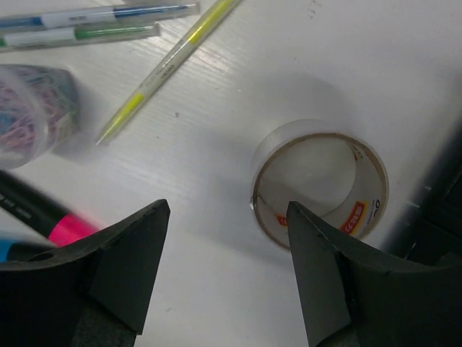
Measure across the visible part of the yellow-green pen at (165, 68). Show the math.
True span ≈ 1.2 cm
Endpoints: (159, 63), (172, 74)
Span in the image = sqrt((172 - 159)^2 + (74 - 63)^2) = 17 px
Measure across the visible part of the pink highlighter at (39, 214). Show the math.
True span ≈ 2.6 cm
Endpoints: (31, 227), (49, 199)
Span in the image = sqrt((49 - 31)^2 + (227 - 199)^2) = 33 px
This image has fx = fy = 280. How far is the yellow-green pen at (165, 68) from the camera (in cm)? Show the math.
Distance from the camera = focal length * true span / span in the image = 280 * 1.2 / 17 = 19.8 cm
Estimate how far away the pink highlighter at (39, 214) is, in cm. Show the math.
Distance from the camera = focal length * true span / span in the image = 280 * 2.6 / 33 = 22.1 cm
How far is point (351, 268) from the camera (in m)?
0.068
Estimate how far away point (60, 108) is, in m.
0.180
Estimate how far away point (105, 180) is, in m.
0.225
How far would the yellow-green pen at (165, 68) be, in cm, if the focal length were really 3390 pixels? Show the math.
Distance from the camera = focal length * true span / span in the image = 3390 * 1.2 / 17 = 239.3 cm
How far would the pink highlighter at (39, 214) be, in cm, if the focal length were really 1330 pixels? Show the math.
Distance from the camera = focal length * true span / span in the image = 1330 * 2.6 / 33 = 104.8 cm
